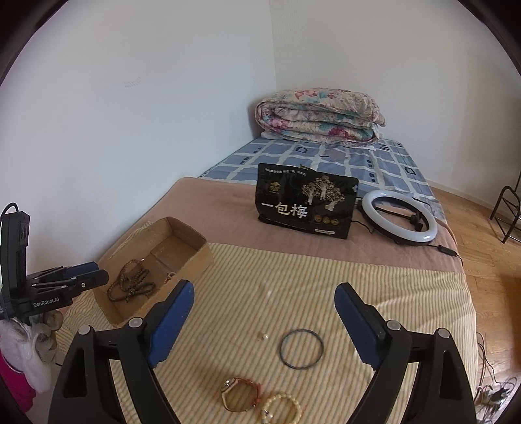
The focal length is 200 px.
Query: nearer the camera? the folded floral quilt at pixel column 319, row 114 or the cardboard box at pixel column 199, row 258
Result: cardboard box
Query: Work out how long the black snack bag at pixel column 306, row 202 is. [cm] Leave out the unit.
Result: 23.2
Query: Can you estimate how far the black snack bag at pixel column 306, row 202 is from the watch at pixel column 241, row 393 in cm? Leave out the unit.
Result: 39.8
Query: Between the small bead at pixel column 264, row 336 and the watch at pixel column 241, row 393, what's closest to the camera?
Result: watch
